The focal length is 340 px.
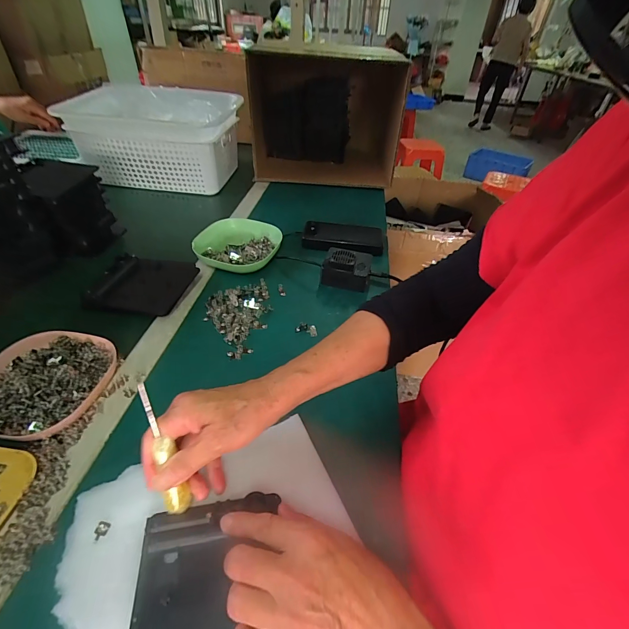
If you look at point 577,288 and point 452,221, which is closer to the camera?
point 577,288

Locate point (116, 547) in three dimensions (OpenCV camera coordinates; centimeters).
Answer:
(-15.7, 18.5, 26.7)

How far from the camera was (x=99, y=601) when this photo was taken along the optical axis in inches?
9.61

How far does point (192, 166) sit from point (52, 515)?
2.304 ft

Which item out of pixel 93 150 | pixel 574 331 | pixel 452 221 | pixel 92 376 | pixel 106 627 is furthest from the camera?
pixel 452 221

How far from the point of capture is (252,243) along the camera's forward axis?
0.600 metres

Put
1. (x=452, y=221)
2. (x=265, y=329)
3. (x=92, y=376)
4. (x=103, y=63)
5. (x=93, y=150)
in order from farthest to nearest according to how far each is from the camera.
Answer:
1. (x=103, y=63)
2. (x=452, y=221)
3. (x=93, y=150)
4. (x=265, y=329)
5. (x=92, y=376)

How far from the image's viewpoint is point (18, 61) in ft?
5.787

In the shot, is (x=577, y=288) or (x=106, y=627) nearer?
(x=577, y=288)

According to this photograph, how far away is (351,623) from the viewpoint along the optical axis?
210 millimetres

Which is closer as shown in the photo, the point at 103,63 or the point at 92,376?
the point at 92,376

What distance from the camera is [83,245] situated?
594 millimetres

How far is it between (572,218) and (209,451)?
11.84 inches

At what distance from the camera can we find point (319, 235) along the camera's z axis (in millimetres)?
634

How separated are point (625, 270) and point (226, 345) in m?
0.396

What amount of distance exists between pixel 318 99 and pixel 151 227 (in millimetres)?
568

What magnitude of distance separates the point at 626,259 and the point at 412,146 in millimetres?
2215

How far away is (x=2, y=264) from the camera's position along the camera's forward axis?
472 mm

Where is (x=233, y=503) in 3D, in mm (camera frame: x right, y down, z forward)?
(-69, 161, 287)

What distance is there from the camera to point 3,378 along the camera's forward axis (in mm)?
361

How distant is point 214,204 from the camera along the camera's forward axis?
2.781 feet

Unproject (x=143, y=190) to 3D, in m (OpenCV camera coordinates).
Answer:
(-0.421, -0.307, 0.828)

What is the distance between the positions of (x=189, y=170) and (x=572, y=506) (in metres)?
0.853
